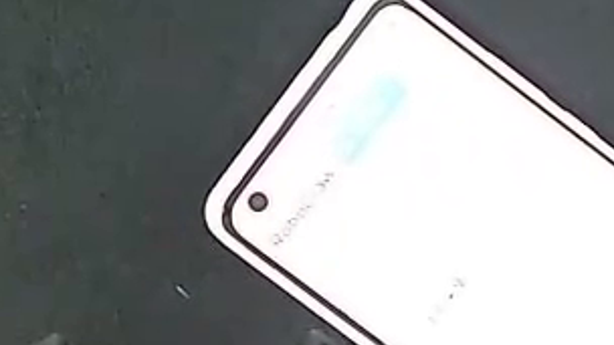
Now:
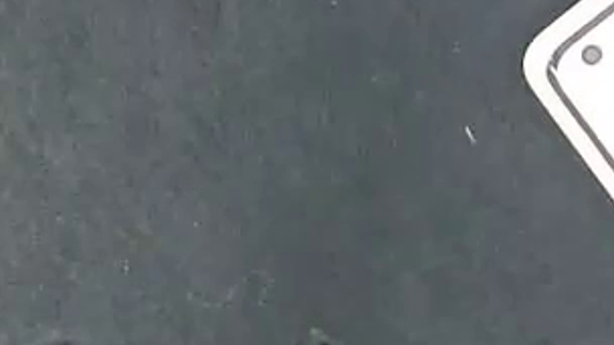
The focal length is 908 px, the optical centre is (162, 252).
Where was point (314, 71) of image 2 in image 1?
[15, 276]
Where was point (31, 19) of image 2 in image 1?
out of view
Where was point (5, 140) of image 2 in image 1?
out of view
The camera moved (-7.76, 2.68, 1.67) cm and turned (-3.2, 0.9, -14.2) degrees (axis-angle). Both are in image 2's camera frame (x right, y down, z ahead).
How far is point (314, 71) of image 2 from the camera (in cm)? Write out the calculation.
Match in image 1: (15, 276)
Lens distortion: small
Without the rotation = (15, 276) rotated by (3.2, -0.9, 14.2) degrees = (5, 187)
Shift in x = 5 - 314 = -309 px
Pixels from centre = 5 - 162 = -157 px
Depth = (focal length × move right - pixels from centre × move ahead) / shift = (908 × (-7.76) - (-157) × 1.67) / (-309) = (-7046.08 - (-262.19)) / (-309) = -6783.89 / (-309) = 22.0 cm
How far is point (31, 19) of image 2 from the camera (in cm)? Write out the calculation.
Match in image 1: out of view, so can't triangulate
Depth by eye ≈ 22.0 cm
